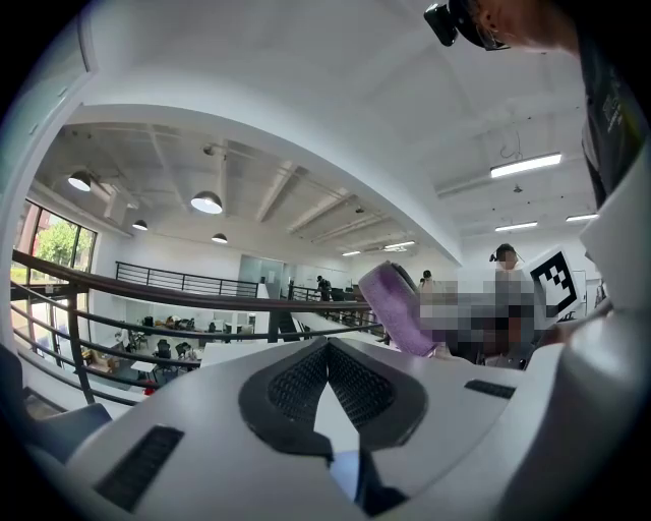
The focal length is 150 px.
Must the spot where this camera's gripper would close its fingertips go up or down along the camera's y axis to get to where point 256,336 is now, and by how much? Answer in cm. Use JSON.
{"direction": "down", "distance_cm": 39.8}

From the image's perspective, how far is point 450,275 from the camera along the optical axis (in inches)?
178.81

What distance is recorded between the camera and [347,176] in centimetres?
137.3

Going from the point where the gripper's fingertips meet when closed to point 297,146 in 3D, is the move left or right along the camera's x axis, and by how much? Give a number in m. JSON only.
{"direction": "left", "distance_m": 0.221}

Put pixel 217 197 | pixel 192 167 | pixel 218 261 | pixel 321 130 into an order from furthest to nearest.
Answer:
1. pixel 218 261
2. pixel 192 167
3. pixel 217 197
4. pixel 321 130

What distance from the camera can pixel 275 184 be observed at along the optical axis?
392.2 cm

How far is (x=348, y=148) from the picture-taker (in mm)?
1410

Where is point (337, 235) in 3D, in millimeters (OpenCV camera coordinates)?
(558, -1130, 6506)

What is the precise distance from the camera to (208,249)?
5.188 meters

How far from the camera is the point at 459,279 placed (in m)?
4.173

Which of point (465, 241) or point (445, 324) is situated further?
point (465, 241)

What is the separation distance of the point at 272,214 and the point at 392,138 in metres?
4.828

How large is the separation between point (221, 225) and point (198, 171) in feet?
9.029

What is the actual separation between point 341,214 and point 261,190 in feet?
8.611

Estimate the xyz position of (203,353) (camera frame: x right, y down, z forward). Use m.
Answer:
(-0.505, 0.387, 0.492)

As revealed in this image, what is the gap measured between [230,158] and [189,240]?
3935 millimetres

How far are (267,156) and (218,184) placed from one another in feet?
6.846

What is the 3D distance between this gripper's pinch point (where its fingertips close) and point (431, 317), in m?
0.119

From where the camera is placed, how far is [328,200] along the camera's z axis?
457.8 centimetres

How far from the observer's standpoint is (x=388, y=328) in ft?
0.599

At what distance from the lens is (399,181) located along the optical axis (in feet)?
6.470

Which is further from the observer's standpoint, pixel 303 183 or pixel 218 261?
pixel 218 261

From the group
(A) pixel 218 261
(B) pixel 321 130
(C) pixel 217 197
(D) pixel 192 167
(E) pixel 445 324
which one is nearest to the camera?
(E) pixel 445 324

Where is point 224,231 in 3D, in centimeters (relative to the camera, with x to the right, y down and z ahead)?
(-402.8, -123.0, 552.2)

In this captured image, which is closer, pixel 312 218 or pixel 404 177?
pixel 404 177

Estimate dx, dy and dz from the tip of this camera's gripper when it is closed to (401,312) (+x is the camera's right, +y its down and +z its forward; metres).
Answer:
(0.084, 0.008, 0.058)

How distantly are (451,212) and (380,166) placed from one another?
3.385 meters
